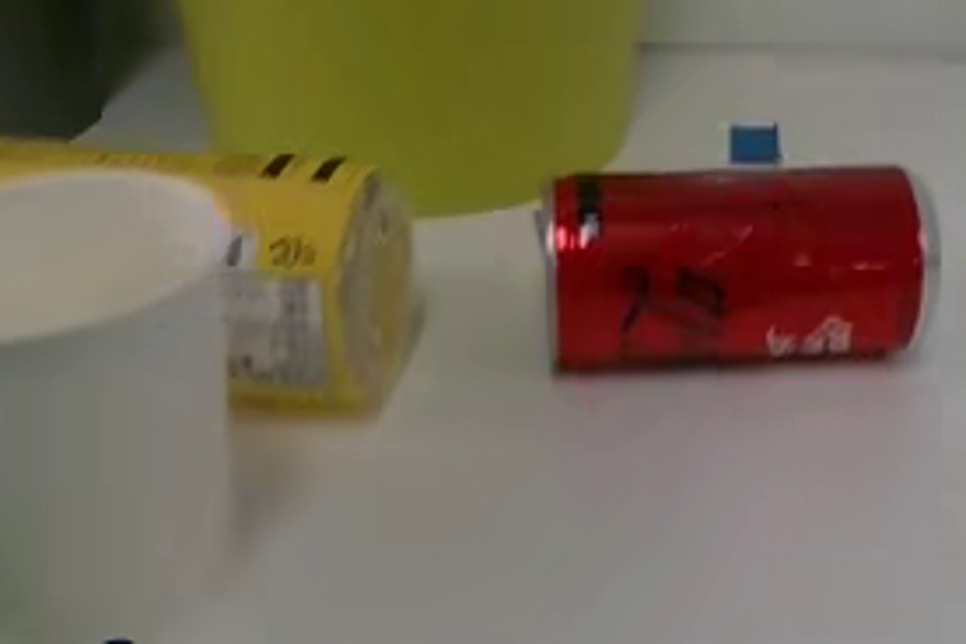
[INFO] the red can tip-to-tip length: 103 mm
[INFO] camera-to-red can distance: 363 mm
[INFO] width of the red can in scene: 51 mm
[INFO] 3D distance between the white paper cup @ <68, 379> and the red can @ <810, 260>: 190 mm
